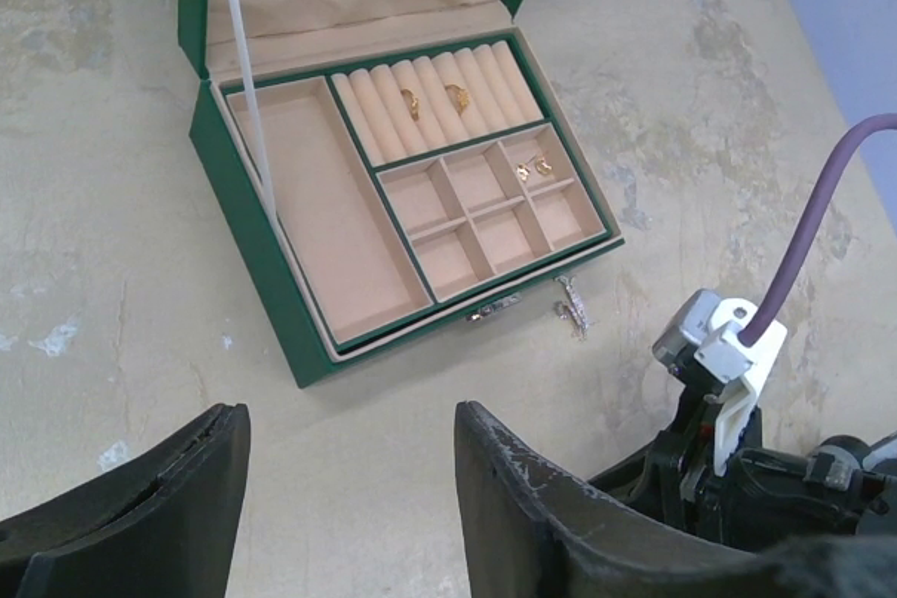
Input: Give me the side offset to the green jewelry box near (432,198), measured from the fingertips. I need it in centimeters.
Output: right by 3.8
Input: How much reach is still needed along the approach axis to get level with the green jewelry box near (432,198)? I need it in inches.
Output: 9.2
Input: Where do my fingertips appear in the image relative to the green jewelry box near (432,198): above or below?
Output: below
